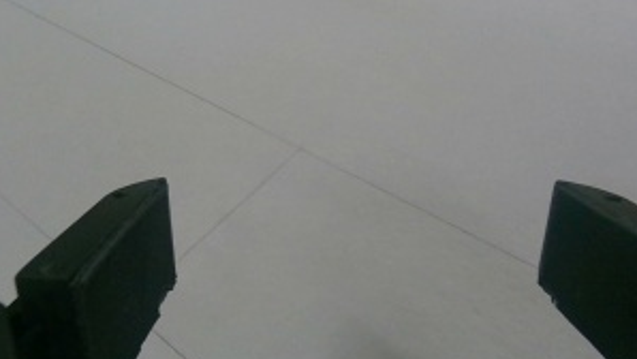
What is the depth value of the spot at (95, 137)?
Approx. 0.212 meters.

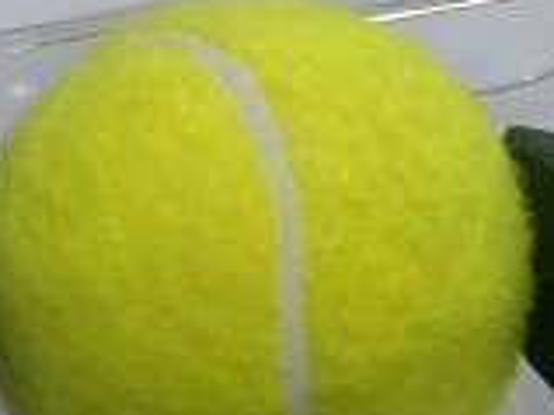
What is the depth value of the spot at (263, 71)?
Approx. 0.083 meters.

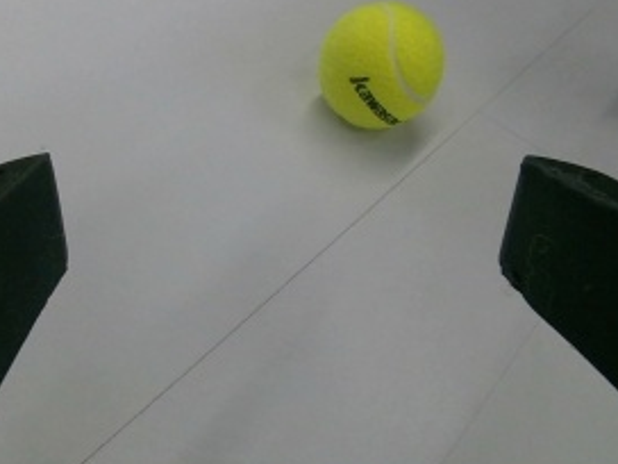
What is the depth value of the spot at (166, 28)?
Approx. 0.314 meters.

